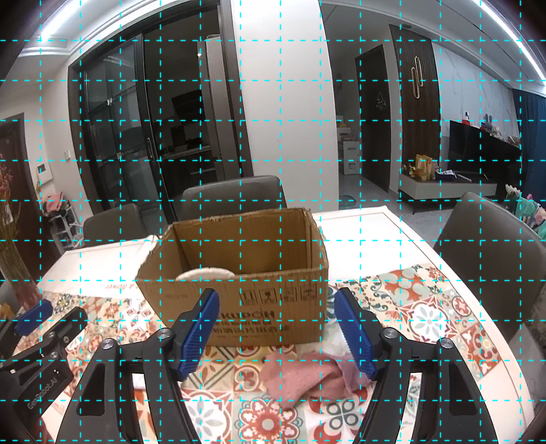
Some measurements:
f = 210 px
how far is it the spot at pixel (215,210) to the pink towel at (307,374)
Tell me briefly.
Looks like 0.61 m.
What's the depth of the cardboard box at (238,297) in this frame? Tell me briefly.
The camera is 0.22 m from the cardboard box at (238,297).
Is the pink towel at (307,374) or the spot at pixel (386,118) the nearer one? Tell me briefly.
It's the pink towel at (307,374).
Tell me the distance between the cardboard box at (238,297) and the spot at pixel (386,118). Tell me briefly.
Roughly 3.00 m in a straight line.
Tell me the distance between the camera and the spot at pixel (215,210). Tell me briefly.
Around 0.70 m.
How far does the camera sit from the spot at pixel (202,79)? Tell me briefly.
Roughly 1.22 m.
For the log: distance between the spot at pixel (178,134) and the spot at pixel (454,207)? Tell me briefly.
Just about 4.47 m.
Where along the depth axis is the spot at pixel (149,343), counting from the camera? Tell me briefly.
Estimated at 0.06 m.
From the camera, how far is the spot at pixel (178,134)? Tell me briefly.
About 3.14 m.
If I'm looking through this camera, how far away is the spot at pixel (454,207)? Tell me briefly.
That's 2.05 m.
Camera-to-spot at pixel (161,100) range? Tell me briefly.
That's 2.66 m.
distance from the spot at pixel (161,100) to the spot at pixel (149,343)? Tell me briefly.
Best guess: 3.98 m.
